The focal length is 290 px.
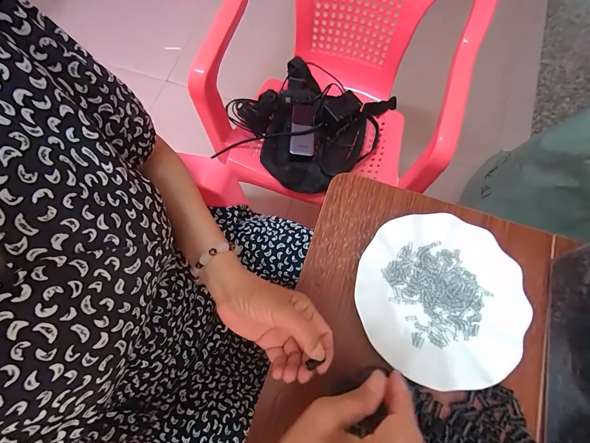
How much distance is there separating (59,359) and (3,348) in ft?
0.097

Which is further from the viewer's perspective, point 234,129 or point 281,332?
point 234,129

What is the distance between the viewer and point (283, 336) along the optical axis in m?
0.319

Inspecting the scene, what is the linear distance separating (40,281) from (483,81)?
1.463 m

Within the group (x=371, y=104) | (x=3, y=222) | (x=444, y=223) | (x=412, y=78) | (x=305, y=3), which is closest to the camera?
(x=3, y=222)

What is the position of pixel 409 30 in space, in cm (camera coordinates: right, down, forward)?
(22.9, -38.3, 59.1)

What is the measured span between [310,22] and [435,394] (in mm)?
697

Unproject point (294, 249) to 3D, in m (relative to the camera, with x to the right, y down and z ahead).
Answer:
(-0.001, 0.043, 0.455)

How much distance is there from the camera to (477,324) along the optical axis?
33.5 cm

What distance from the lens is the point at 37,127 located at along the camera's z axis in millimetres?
196

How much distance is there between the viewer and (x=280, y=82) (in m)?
0.736

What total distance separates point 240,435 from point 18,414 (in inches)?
11.60

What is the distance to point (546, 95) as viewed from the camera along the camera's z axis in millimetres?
1108

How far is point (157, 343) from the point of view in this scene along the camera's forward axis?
0.338 metres

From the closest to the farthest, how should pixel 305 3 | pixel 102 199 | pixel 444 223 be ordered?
pixel 102 199 → pixel 444 223 → pixel 305 3

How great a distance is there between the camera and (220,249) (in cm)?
31.4

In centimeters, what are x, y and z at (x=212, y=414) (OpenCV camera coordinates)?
(-11.5, 26.7, 40.7)

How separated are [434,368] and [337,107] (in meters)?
0.515

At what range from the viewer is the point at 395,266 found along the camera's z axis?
35.2 cm

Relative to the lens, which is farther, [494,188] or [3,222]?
[494,188]

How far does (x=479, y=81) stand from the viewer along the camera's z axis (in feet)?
3.844

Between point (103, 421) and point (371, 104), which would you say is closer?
point (103, 421)

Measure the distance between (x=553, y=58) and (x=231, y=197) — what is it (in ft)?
4.590
